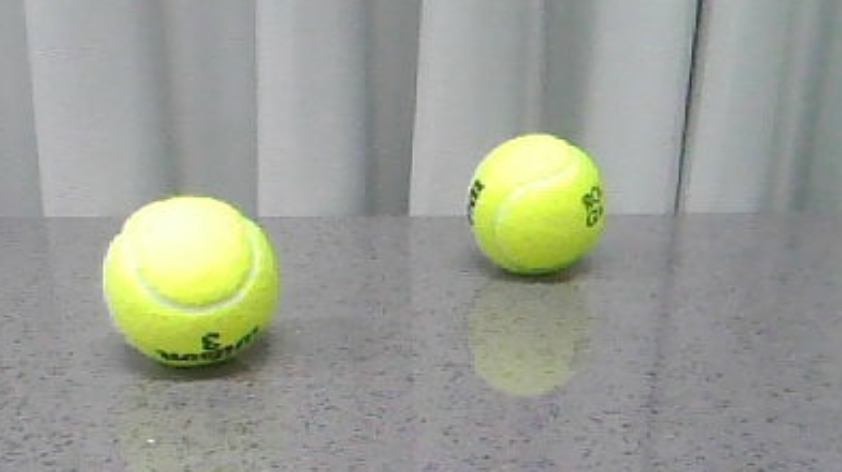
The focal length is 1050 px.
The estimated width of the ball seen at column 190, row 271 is 0.07 m.
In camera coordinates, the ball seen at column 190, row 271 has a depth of 0.40 m.
